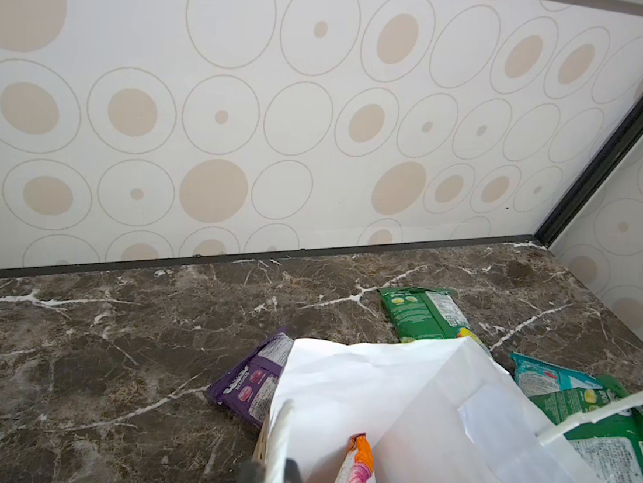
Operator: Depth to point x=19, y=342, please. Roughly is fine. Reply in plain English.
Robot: 42 centimeters, roughly.
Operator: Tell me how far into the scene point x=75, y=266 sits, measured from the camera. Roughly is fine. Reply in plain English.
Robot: 53 centimeters.
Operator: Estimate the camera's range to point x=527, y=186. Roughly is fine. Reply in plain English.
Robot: Estimated at 86 centimeters.
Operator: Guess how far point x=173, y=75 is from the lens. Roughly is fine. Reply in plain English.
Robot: Looks like 46 centimeters.
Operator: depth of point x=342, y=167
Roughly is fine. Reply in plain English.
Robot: Estimated at 65 centimeters.
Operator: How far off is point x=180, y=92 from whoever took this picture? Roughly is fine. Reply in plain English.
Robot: Roughly 47 centimeters.
